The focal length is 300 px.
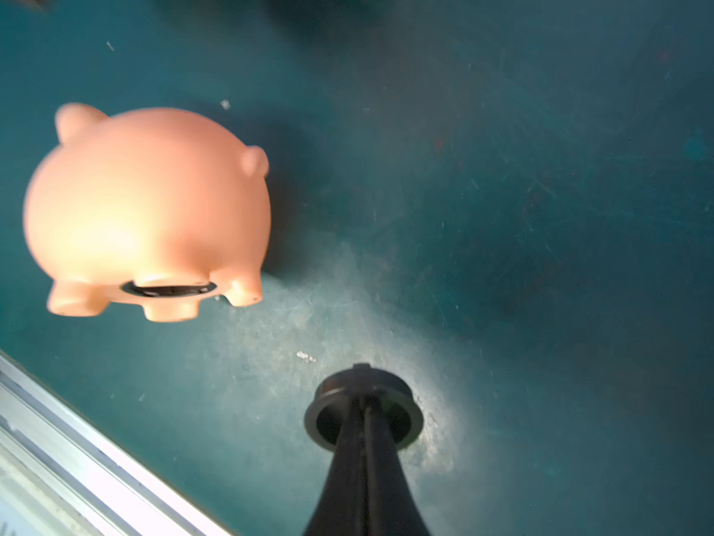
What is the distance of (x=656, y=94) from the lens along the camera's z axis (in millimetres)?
178

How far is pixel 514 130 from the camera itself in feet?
0.63

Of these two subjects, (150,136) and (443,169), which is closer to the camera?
(150,136)

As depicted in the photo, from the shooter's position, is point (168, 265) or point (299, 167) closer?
point (168, 265)

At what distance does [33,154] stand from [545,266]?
42.8cm

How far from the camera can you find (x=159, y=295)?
16.8 cm

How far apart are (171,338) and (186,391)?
0.04 meters

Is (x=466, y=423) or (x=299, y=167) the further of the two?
(x=299, y=167)

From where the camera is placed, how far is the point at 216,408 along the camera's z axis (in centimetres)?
22.2

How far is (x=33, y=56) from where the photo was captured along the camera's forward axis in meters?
0.27

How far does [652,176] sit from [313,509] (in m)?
0.29

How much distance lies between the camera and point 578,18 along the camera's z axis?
0.617ft

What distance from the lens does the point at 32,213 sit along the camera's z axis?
0.14 meters

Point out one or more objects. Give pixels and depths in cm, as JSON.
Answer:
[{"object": "small black plug", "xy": [322, 399], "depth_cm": 9.5}]

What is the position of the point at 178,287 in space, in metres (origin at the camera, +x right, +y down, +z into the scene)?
(-0.103, 0.010, 0.173)

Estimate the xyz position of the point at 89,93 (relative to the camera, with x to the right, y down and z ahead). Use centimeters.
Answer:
(-23.7, -14.4, 25.8)

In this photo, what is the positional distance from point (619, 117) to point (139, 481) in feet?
1.32

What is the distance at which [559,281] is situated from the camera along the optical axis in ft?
0.60
